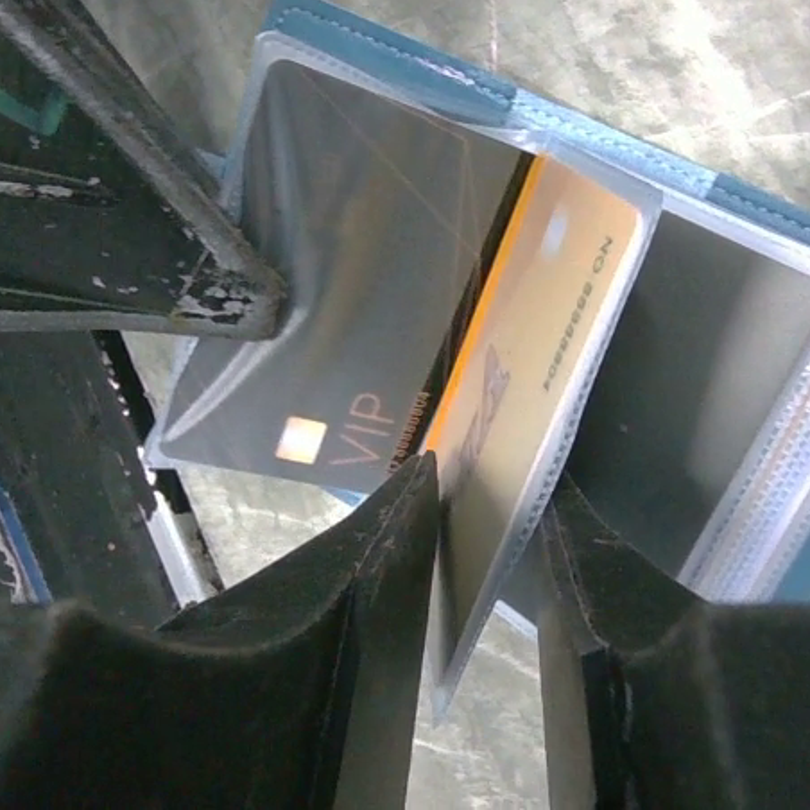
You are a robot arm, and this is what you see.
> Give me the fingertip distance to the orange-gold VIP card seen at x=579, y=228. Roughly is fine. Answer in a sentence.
The gap between the jaw tips and the orange-gold VIP card seen at x=579, y=228 is about 5 centimetres.
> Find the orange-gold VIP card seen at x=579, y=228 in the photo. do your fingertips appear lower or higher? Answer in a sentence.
The fingertips are lower in the photo.
